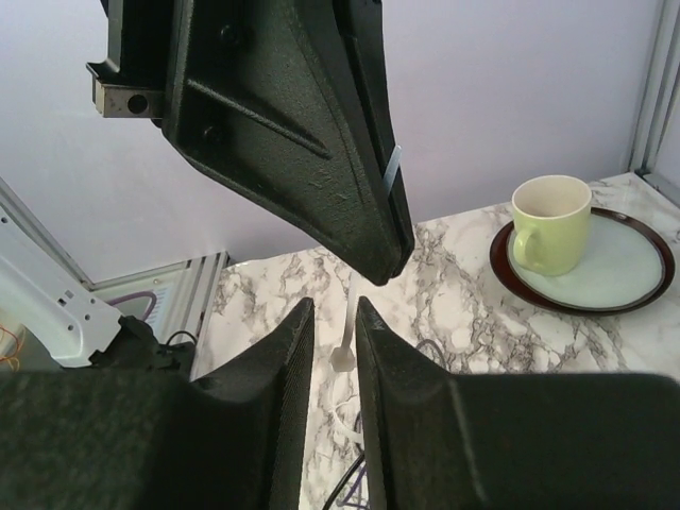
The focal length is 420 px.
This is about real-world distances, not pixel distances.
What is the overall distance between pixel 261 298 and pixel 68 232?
39.1 cm

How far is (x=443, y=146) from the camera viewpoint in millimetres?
664

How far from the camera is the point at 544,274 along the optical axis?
51.4cm

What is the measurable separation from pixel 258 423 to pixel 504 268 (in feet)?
1.774

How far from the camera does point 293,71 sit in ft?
0.348

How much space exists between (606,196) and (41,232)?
3.093 feet

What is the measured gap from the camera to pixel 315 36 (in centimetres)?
9.9

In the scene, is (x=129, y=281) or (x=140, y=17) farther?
(x=129, y=281)

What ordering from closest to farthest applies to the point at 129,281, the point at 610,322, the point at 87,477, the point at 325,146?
1. the point at 87,477
2. the point at 325,146
3. the point at 610,322
4. the point at 129,281

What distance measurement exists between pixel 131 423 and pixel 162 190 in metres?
0.735

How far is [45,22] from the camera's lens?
537mm

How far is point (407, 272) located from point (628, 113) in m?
0.426

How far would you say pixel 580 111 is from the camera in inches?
24.97

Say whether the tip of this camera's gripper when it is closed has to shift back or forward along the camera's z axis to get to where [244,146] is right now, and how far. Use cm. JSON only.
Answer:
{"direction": "back", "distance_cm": 2.2}

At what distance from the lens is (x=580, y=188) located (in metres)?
0.471

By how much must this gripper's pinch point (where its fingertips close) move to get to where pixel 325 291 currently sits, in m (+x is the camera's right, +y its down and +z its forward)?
(-0.019, 0.034, 0.483)

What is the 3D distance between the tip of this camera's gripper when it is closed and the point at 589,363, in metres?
0.408

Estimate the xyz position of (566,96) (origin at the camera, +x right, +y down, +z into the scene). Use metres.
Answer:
(0.337, -0.241, 0.619)

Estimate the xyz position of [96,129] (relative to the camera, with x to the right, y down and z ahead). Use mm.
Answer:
(-373, -194, 626)

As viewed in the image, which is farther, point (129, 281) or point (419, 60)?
point (129, 281)

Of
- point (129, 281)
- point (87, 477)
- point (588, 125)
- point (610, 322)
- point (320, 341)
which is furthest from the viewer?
point (129, 281)

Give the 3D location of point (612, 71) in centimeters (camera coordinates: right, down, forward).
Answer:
(39.3, -26.9, 59.9)

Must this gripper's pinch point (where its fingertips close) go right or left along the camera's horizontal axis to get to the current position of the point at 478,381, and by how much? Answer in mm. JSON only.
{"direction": "right", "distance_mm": 17}

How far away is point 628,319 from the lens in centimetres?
46.9

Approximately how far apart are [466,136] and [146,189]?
1.744 ft

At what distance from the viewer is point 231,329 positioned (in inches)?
24.53

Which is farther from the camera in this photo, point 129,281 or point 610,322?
point 129,281
